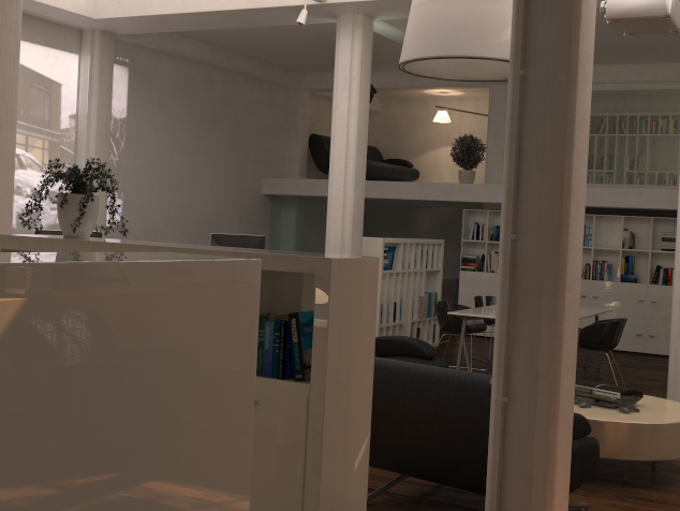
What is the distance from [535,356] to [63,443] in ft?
9.98

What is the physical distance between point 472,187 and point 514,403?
12892 mm

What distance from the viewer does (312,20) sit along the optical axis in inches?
542

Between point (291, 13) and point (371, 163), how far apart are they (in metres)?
8.17

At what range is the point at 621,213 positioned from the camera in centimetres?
1768

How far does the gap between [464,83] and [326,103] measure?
4.53 meters

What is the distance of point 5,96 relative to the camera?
308 inches

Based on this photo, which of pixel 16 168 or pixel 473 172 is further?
pixel 473 172

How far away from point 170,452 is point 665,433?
17.8 ft

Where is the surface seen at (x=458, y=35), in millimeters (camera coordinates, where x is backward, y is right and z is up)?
(-8597, 1079, 1995)

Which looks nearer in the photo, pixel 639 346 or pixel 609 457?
pixel 609 457

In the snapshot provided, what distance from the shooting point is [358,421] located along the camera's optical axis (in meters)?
5.11

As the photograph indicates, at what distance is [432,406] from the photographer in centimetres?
646

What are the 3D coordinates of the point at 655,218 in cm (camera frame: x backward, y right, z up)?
(-1720, 577, 68)

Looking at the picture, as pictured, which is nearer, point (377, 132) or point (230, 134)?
point (230, 134)

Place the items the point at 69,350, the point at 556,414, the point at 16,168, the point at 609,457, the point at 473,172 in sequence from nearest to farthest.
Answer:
the point at 69,350
the point at 556,414
the point at 609,457
the point at 16,168
the point at 473,172

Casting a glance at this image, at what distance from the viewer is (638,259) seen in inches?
685

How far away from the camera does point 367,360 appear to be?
16.9 ft

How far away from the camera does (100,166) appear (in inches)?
229

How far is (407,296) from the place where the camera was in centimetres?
1502

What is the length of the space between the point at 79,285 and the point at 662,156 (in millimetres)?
15936

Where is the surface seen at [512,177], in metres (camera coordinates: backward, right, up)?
(-5.52, 1.00, 0.45)

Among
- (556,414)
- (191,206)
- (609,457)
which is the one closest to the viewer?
(556,414)
